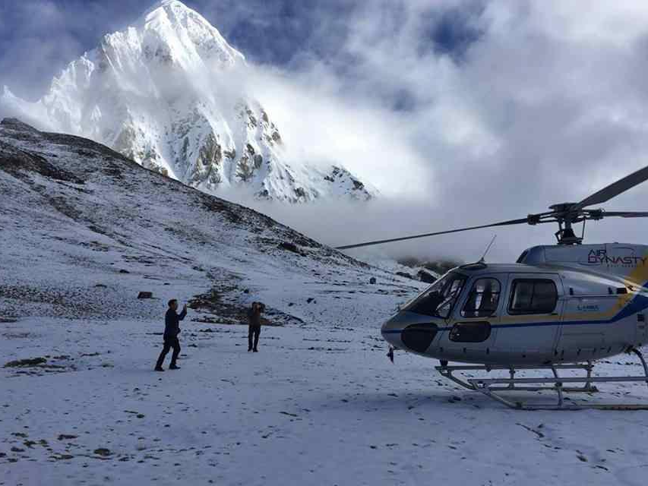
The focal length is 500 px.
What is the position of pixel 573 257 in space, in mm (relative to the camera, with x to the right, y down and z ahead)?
(5498, 311, 10897)

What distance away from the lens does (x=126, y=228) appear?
6345 cm

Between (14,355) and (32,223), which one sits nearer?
(14,355)

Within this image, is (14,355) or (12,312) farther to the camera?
(12,312)

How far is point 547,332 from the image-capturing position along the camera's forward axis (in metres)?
10.2

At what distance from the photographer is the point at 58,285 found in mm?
32654

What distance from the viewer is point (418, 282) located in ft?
208

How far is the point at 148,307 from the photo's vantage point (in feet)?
100

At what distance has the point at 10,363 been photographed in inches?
556

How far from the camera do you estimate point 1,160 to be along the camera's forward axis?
74.3 meters

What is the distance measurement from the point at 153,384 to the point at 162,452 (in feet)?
16.1

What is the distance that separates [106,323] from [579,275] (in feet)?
69.8

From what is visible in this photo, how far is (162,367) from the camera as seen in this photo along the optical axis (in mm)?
13870

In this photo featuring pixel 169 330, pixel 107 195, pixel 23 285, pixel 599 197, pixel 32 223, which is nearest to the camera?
pixel 599 197

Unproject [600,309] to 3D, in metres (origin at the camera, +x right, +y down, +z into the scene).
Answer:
(5.82, 1.40, 10.39)

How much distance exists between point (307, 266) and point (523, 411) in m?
52.5

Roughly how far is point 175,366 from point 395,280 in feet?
154

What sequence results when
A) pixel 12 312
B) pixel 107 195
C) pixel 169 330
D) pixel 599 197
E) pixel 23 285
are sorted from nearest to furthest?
pixel 599 197, pixel 169 330, pixel 12 312, pixel 23 285, pixel 107 195

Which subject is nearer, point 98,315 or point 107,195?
point 98,315

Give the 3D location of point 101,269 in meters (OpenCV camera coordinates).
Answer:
(-18.06, 2.13, 40.76)

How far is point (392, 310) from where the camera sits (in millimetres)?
33018

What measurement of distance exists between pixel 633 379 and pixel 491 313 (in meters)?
2.90

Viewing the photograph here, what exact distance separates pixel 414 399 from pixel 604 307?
446 cm
